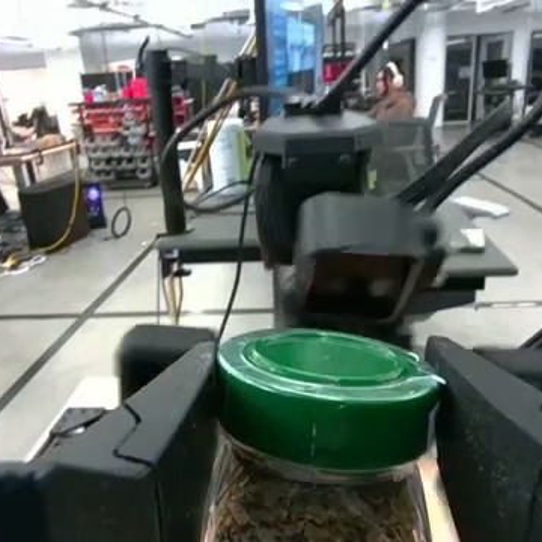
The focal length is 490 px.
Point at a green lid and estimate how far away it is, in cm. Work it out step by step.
Position in the image: (330, 396)
Opposite edges: (219, 379), (428, 418)
Size in the image = √((428 - 219)² + (418 - 379)²) = 213 px
True size ≈ 3.7 cm
Distance = focal length · true size / size in the image = 490 · 3.7 / 213 = 8.5 cm
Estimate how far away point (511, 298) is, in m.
3.011
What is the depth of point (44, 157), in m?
4.987
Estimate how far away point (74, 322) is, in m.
3.153
